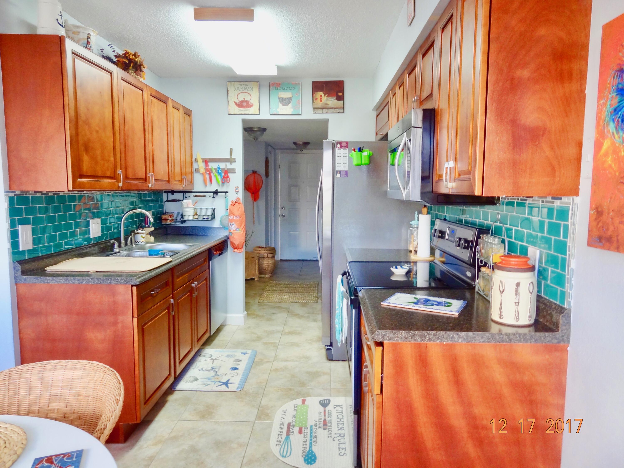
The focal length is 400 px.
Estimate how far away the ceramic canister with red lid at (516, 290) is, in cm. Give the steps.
Edge pixels: (514, 254), (512, 325)
Real size across the line of sight ~ 23.1 cm
Size in pixels = sqrt((514 - 512)**2 + (325 - 254)**2) = 71 px
Depth = focal length * real size / size in pixels = 400 * 23.1 / 71 = 130.1 cm
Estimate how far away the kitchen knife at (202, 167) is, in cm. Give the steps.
Edge pixels: (197, 153), (207, 184)
Real size across the line of sight ~ 30.1 cm
Size in pixels = sqrt((207 - 197)**2 + (184 - 153)**2) = 33 px
Depth = focal length * real size / size in pixels = 400 * 30.1 / 33 = 364.8 cm
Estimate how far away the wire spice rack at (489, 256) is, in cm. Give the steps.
Edge pixels: (500, 215), (476, 286)
Real size across the line of sight ~ 32.0 cm
Size in pixels = sqrt((500 - 476)**2 + (286 - 215)**2) = 75 px
Depth = focal length * real size / size in pixels = 400 * 32.0 / 75 = 170.7 cm
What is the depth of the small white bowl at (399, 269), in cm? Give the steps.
Edge pixels: (390, 269), (409, 267)
Real size across the line of sight ~ 9.8 cm
Size in pixels = sqrt((409 - 390)**2 + (269 - 267)**2) = 19 px
Depth = focal length * real size / size in pixels = 400 * 9.8 / 19 = 206.3 cm
